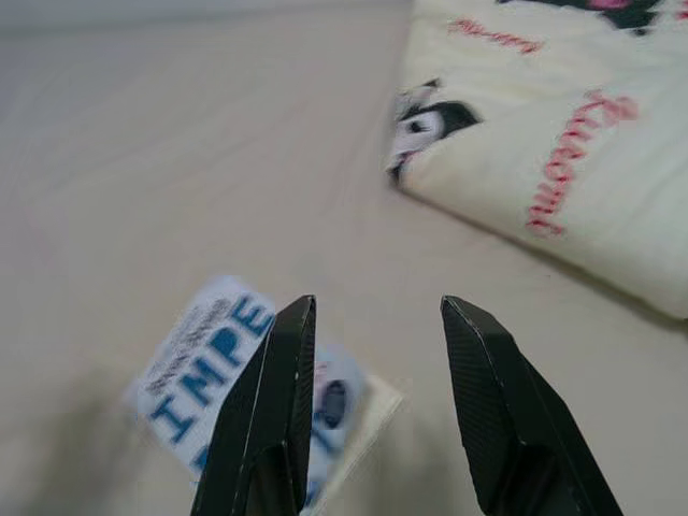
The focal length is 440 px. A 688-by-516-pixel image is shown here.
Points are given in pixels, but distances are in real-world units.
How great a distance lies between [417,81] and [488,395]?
535 millimetres

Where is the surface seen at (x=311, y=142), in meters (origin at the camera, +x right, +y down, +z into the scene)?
(-0.048, -0.151, 0.578)

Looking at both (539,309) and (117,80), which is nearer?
(539,309)

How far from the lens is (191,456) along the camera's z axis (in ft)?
1.122

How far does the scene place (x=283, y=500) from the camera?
0.233 feet

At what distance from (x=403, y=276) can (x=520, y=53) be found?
1.130 ft

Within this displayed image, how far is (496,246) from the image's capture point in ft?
1.393

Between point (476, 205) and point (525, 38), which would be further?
point (525, 38)

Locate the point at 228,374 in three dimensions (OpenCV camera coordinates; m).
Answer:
(-0.101, 0.101, 0.368)

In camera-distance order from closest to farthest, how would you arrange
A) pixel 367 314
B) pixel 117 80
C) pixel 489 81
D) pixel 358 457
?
pixel 358 457 < pixel 367 314 < pixel 489 81 < pixel 117 80

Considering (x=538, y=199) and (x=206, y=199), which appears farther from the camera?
(x=206, y=199)

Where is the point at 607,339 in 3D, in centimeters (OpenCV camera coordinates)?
(21.4, 6.8, 35.5)

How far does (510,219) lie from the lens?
1.297 ft

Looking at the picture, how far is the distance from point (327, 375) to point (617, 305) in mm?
254

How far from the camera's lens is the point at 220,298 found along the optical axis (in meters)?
0.402

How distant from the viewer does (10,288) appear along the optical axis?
50.3cm

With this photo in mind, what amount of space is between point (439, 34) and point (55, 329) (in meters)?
0.612

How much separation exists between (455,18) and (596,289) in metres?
0.457

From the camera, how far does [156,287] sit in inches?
18.42

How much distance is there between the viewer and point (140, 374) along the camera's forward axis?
0.405 metres

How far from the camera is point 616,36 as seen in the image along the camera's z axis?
0.536 metres

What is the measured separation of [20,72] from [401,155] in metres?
0.889

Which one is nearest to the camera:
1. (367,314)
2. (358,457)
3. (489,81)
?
(358,457)
